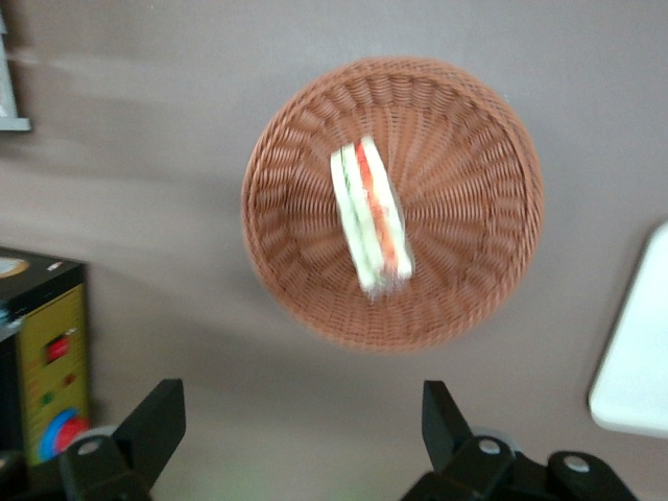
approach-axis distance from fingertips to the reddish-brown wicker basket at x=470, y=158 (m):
0.272
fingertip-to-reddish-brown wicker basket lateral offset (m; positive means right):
0.151
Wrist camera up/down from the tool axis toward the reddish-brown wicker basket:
up
